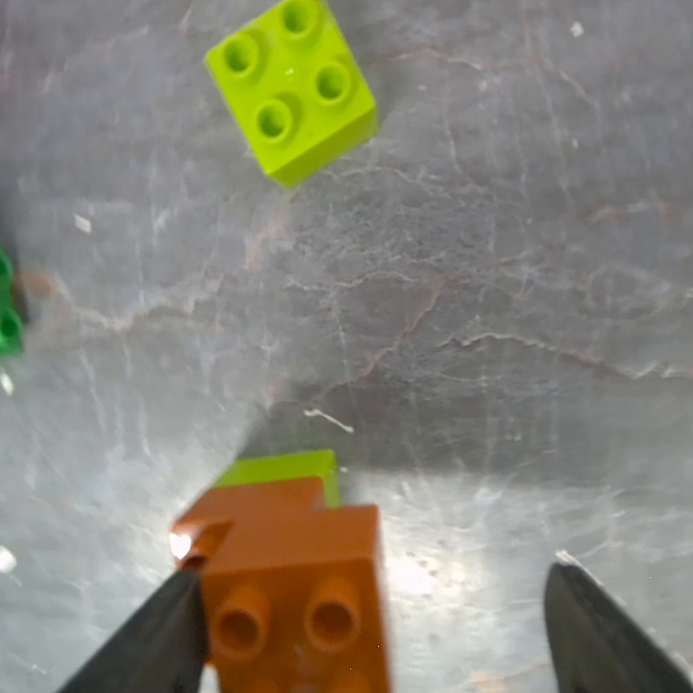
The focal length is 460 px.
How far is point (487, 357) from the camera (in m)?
0.13
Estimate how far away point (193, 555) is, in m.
0.10
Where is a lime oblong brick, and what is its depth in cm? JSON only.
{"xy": [301, 465], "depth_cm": 12.9}
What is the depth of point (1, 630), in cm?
15.0
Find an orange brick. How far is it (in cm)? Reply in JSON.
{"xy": [291, 591], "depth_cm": 8.0}
